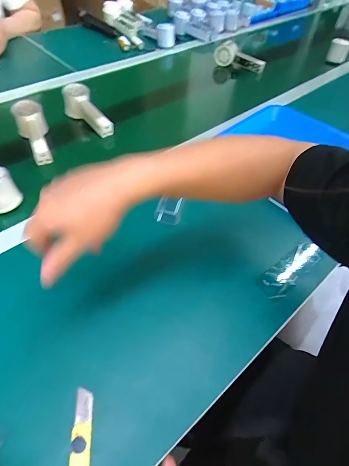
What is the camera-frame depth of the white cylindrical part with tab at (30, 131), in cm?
61.2
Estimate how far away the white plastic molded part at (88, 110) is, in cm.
68.3
